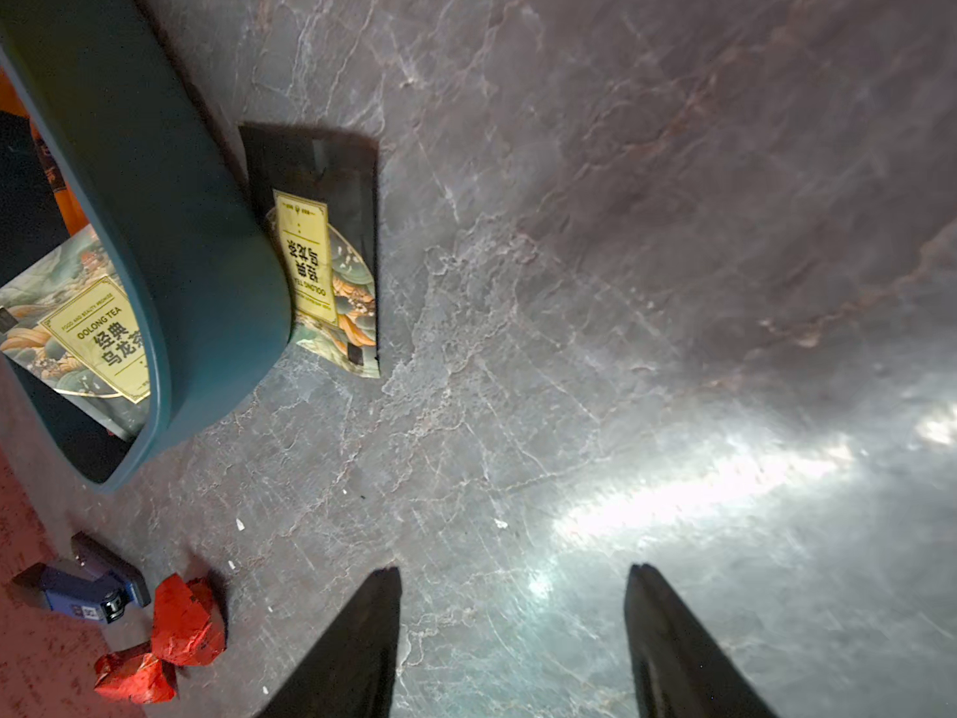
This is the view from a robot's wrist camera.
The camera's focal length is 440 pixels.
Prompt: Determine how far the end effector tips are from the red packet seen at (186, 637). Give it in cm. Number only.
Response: 34.6

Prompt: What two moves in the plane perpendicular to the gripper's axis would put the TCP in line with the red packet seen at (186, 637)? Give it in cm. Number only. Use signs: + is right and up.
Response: [-22.9, -22.5]

